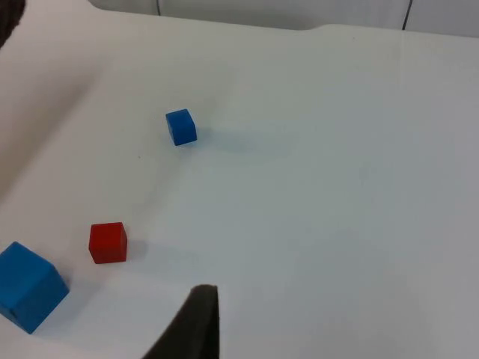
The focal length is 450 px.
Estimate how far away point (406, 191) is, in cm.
49.8
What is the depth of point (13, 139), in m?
0.565
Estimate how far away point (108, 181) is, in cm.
51.7
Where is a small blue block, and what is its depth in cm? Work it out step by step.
Position in the image: (179, 126)
Edge pixels: (177, 110), (186, 143)
Size in the image = √((186 - 177)² + (143 - 110)²) = 34 px
Real size ≈ 4.1 cm
Depth = focal length · real size / size in the image = 450 · 4.1 / 34 = 54.3 cm
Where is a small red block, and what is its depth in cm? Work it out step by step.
Position in the image: (108, 243)
Edge pixels: (88, 244), (127, 241)
Size in the image = √((127 - 88)² + (244 - 241)²) = 39 px
Real size ≈ 3.6 cm
Depth = focal length · real size / size in the image = 450 · 3.6 / 39 = 41.5 cm
